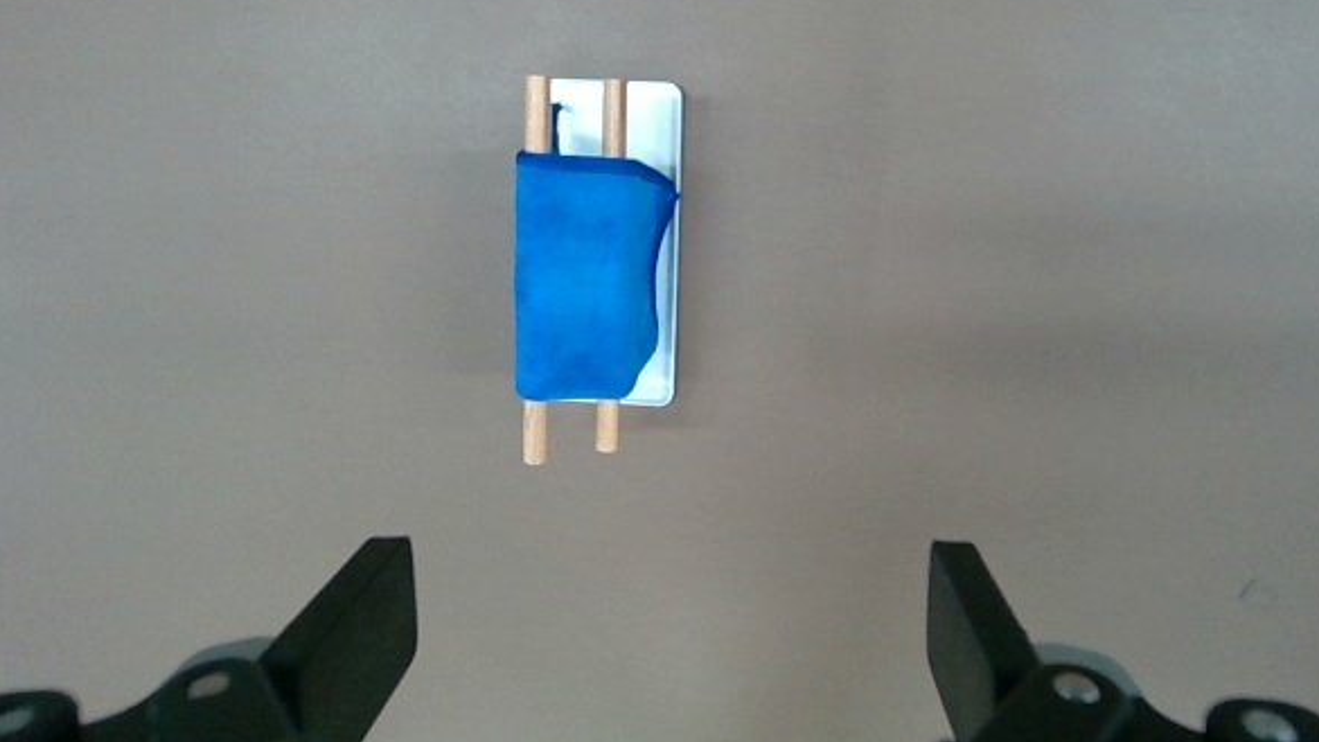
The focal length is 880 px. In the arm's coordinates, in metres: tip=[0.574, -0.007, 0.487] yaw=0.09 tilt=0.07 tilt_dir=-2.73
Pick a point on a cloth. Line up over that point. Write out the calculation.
Cloth: pixel (591, 215)
Where the gripper would land: (758, 275)
Offset right in the image ~ -0.096 m
Offset up in the image ~ 0.053 m
Image right, in the arm's axes = (cos(yaw), sin(yaw)) = (cos(0.09), sin(0.09)) = (0.996, 0.090)
Image up, in the arm's axes = (-sin(yaw), cos(yaw)) = (-0.090, 0.996)
Move = offset right * image right + offset up * image up = -0.096 * (0.996, 0.090) + 0.053 * (-0.090, 0.996) = (-0.100, 0.044) m
New position = tip + move = (0.574, -0.007) + (-0.100, 0.044) = (0.474, 0.037) m
Length of the move = sqrt((-0.100)**2 + 0.044**2) = 0.109 m
Lined up before moving (within 0.02 m)? 0.109 >= 0.02, so no
